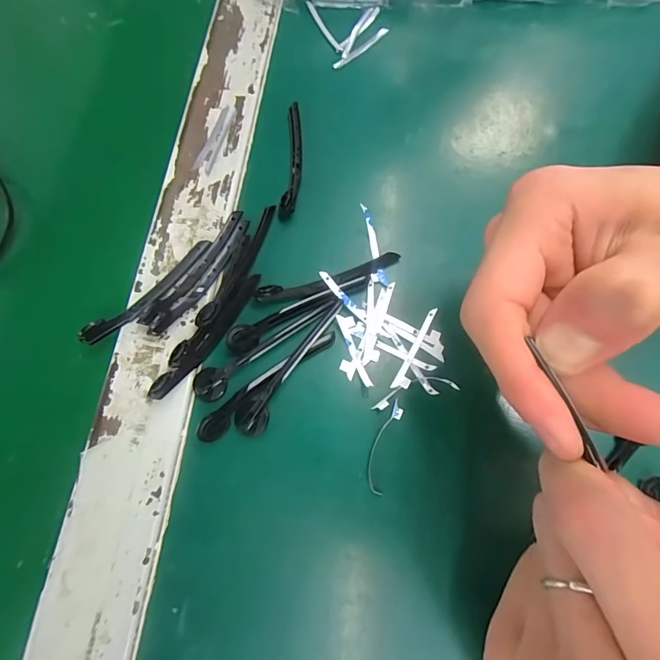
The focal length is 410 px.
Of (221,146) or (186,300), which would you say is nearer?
(186,300)

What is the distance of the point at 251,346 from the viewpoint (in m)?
0.19

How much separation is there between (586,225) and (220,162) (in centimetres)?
17.8

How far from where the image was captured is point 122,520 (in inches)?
6.57

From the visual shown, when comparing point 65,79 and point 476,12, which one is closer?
point 476,12

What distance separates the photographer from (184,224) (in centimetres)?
21.0

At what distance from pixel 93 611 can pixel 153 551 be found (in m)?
0.03

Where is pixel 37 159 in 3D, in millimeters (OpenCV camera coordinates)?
(-666, -387, 929)

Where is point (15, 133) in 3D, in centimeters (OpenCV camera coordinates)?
(-68.3, -42.6, 88.6)

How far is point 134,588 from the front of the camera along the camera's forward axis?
0.16 m

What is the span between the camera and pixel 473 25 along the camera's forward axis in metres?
0.27

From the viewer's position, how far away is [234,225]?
207mm

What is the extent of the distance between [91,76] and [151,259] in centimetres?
99.5

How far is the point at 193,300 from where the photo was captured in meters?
0.19

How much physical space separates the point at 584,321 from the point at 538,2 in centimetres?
27.0

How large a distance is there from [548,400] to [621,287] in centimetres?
3.4

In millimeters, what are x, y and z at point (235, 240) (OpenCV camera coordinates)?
(-48, -45, 205)

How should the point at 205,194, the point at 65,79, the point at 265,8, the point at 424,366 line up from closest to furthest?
the point at 424,366 < the point at 205,194 < the point at 265,8 < the point at 65,79

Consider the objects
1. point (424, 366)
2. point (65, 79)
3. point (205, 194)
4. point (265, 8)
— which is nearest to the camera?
point (424, 366)

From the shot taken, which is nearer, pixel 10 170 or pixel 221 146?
pixel 221 146

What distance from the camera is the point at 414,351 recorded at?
0.19 m

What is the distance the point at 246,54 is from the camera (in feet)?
0.81

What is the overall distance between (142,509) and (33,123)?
3.484ft
